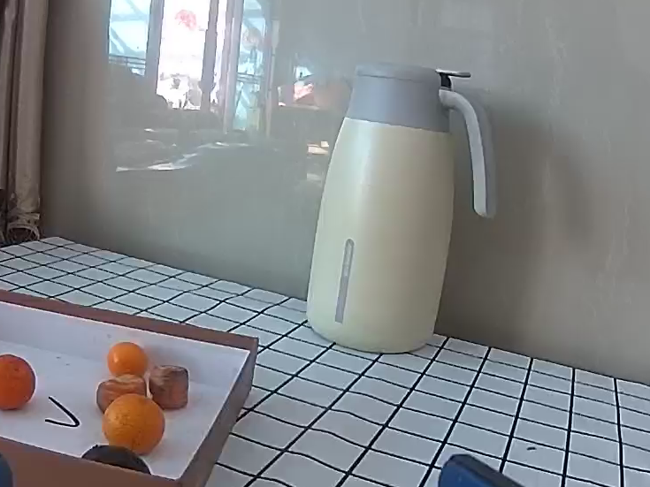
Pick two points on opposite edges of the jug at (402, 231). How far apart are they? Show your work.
True span: about 27.4 cm
Endpoints: (381, 352), (431, 69)
Span in pixels = sqrt((431 - 381)^2 + (352 - 69)^2) = 287 px
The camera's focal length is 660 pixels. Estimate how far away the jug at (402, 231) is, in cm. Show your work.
Distance = focal length * true span / span in pixels = 660 * 27.4 / 287 = 63.0 cm
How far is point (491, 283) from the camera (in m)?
0.692
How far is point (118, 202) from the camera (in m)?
0.930
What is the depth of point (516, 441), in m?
0.476
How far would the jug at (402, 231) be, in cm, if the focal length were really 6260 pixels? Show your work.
Distance = focal length * true span / span in pixels = 6260 * 27.4 / 287 = 597.6 cm
